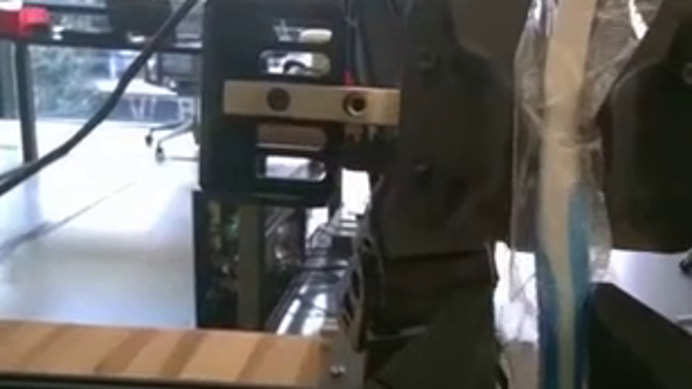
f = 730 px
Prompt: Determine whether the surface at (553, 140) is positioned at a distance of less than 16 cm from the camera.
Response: Yes

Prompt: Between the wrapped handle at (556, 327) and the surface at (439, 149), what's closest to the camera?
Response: wrapped handle at (556, 327)

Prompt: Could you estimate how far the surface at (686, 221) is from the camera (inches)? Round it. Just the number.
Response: 6

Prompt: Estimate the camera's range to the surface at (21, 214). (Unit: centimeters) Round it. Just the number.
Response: 369

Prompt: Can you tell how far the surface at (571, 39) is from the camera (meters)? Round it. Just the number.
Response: 0.10

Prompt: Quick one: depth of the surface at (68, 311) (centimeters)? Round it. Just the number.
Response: 270

